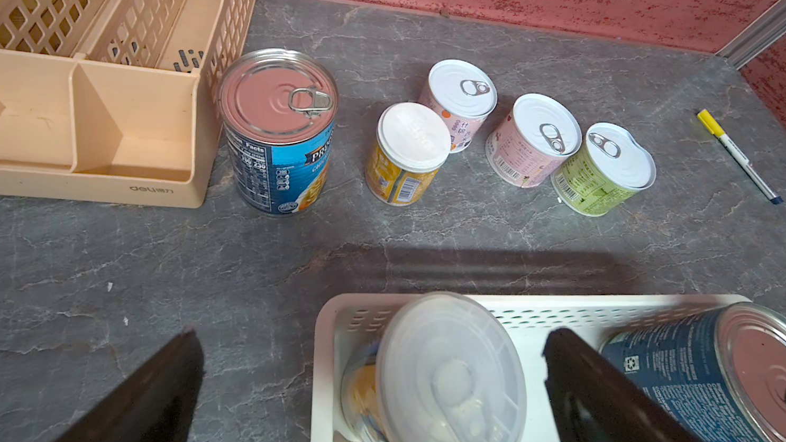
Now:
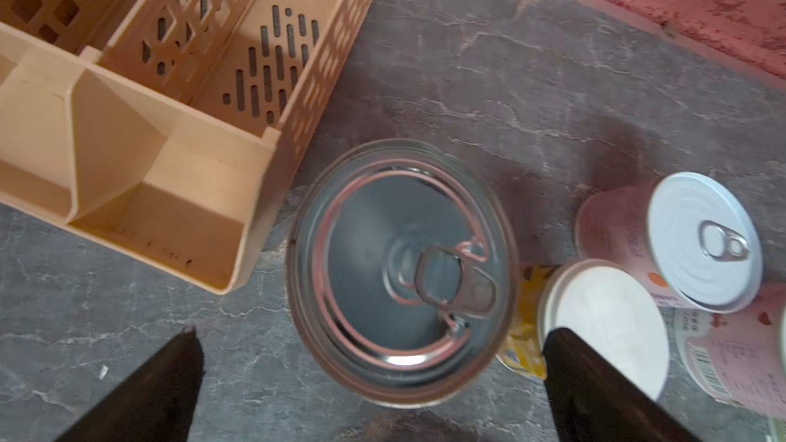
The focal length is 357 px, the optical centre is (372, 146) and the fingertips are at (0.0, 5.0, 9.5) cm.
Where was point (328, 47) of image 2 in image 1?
[219, 43]
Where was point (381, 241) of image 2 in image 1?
[267, 91]
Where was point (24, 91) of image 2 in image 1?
[14, 121]
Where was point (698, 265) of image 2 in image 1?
[464, 100]
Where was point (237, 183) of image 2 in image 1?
[180, 150]
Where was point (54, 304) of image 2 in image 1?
[60, 256]
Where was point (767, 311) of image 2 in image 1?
[509, 114]
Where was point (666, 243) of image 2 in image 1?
[443, 94]
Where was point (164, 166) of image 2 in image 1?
[125, 153]
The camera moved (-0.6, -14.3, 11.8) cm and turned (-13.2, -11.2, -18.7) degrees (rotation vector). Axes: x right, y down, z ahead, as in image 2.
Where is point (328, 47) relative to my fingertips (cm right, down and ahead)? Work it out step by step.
Match in image 1: (219, 43)
Lens distortion: small
Without the rotation = (219, 43) rotated by (13.2, 11.2, 18.7) degrees = (339, -81)
Disparity in y = -81 - 47 = -128 px
Pixels from centre = -81 - 146 = -227 px
Depth = (focal length × move down - pixels from centre × move ahead) / disparity = (357 × (-14.3) - (-227) × 11.8) / (-128) = (-5105.1 - (-2678.6)) / (-128) = -2426.5 / (-128) = 19.0 cm
Right of the camera ≈ -2.4 cm
Down from the camera ≈ -4.9 cm
Offset = (right, down, depth) - fingertips = (-2.4, -4.9, 19.0) - (0.0, 5.0, 9.5) = (-2.4, -9.9, 9.5) cm
Between the fingers? no
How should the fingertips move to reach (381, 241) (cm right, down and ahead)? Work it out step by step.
Match in image 1: (267, 91)
Lens distortion: small
Without the rotation = (267, 91) rotated by (13.2, 11.2, 18.7) degrees = (371, -15)
Disparity in y = -15 - 241 = -256 px
Pixels from centre = -15 - 146 = -161 px
Depth = (focal length × move down - pixels from centre × move ahead) / disparity = (357 × (-14.3) - (-161) × 11.8) / (-256) = (-5105.1 - (-1899.8)) / (-256) = -3205.3 / (-256) = 12.5 cm
Right of the camera ≈ 0.3 cm
Down from the camera ≈ 3.1 cm
Offset = (right, down, depth) - fingertips = (0.3, 3.1, 12.5) - (0.0, 5.0, 9.5) = (0.3, -1.9, 3.0) cm
Between the fingers? no
